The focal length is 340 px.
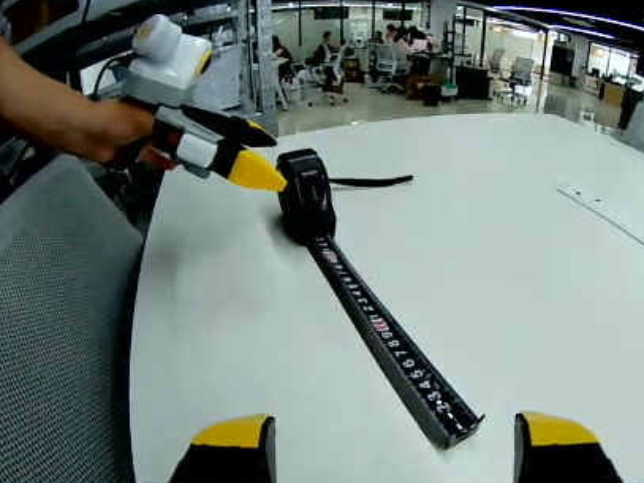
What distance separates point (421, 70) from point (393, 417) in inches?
212.83

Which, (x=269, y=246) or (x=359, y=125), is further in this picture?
(x=359, y=125)

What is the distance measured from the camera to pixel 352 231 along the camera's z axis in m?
0.361

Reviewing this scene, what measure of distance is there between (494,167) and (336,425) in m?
0.474

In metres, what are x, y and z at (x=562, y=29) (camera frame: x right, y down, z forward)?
(4.231, -4.253, 4.205)

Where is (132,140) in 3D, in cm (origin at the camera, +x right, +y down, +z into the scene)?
(-17.8, -9.1, 26.2)

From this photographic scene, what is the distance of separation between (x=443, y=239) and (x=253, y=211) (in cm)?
23.8

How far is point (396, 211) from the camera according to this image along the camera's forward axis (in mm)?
391

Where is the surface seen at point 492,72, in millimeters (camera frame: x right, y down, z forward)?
(2772, -3023, 4719)

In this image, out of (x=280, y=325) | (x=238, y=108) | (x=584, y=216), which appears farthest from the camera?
(x=238, y=108)

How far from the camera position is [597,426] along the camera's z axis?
13.8 cm

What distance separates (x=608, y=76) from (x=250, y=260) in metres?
6.636

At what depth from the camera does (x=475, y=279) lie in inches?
10.88

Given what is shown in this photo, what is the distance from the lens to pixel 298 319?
0.265 m

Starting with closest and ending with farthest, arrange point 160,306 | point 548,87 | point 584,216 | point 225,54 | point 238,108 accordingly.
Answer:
point 160,306
point 584,216
point 225,54
point 238,108
point 548,87

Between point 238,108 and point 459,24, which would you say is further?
point 459,24

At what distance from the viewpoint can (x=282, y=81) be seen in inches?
169.32

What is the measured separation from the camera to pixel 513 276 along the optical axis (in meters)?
0.272

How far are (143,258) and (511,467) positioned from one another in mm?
414

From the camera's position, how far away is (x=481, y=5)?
15.392 feet

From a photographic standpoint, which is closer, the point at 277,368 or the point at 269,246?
the point at 277,368

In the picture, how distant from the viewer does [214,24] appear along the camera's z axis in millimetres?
1949

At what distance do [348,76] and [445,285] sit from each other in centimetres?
582.9
